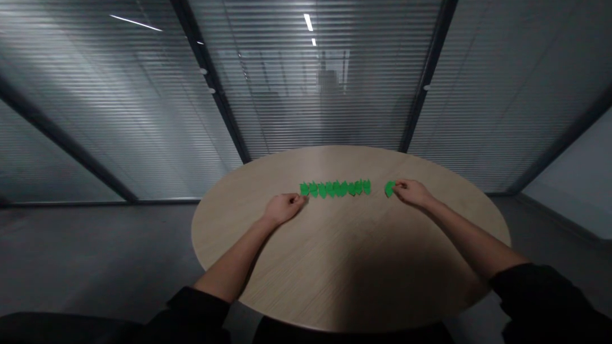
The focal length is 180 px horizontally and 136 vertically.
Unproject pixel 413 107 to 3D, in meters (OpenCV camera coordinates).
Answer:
(0.622, -0.501, 0.955)

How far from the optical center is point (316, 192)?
53.8 cm

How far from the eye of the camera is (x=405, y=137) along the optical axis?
3.597 feet

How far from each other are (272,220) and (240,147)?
99.4 centimetres

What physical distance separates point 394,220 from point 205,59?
1.216 metres

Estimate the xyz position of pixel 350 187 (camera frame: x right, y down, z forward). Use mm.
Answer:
(141, 65, 536)

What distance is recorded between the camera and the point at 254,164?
0.759m

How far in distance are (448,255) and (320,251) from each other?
0.255 m

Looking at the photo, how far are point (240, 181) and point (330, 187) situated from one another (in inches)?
12.50

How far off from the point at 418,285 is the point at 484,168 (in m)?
1.526

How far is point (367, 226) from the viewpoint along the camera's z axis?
1.320 feet

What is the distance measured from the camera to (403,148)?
1141mm

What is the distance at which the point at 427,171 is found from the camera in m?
0.622

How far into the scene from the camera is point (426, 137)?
3.539ft

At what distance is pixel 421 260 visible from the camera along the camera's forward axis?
310 millimetres

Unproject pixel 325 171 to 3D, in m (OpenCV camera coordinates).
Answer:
(0.076, -0.004, 0.666)

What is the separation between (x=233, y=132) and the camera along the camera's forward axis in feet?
3.849
